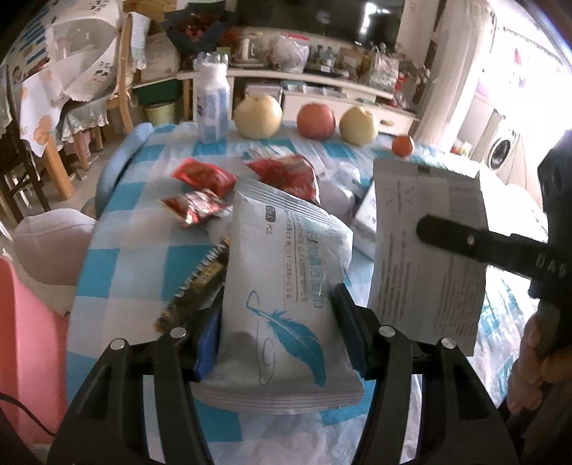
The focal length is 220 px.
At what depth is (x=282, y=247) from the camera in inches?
4.70

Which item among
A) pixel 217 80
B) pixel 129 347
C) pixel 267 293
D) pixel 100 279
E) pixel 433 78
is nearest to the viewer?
pixel 129 347

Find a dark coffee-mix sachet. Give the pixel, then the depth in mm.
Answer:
[204,275], 155 mm

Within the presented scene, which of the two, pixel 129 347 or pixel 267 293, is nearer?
pixel 129 347

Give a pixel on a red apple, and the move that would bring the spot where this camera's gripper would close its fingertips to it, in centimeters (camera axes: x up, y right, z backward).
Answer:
(316, 121), offset (23.5, 6.0, -22.1)

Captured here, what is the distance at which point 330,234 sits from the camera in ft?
0.45

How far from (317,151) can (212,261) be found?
27.1 cm

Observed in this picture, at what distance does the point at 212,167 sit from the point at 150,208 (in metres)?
0.09

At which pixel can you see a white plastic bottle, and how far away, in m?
(213, 104), 0.283 m

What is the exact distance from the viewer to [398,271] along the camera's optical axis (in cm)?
12.5

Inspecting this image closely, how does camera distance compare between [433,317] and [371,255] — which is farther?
[371,255]

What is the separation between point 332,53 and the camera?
113.5 cm

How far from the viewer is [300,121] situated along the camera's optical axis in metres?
0.37

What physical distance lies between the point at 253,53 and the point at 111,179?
123.7 cm

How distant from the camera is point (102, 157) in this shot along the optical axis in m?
1.05

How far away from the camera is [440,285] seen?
0.360 feet

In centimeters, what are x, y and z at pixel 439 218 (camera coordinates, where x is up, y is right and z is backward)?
(1.0, 9.9, -11.3)

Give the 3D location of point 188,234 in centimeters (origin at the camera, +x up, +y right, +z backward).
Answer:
(-0.1, -9.4, -20.4)

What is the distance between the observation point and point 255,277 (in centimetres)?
10.5

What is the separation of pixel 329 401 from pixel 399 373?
46mm
